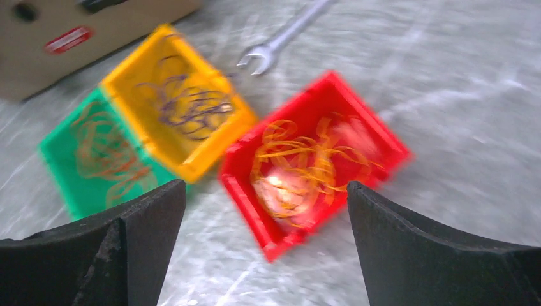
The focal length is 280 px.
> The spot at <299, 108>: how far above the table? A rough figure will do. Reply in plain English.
It's 7 centimeters up.
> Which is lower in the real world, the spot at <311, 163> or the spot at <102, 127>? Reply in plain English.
The spot at <311, 163> is lower.
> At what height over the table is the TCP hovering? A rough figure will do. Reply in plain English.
The drop is 20 centimeters.
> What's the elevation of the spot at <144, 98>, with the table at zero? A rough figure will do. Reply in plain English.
Its height is 3 centimeters.
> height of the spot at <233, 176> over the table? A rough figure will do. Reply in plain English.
It's 4 centimeters up.
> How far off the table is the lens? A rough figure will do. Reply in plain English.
The camera is at 34 centimeters.
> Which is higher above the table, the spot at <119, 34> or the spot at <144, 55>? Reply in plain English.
The spot at <144, 55> is higher.
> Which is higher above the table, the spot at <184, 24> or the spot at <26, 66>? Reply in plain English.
It's the spot at <26, 66>.
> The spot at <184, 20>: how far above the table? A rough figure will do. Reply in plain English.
It's 0 centimeters up.
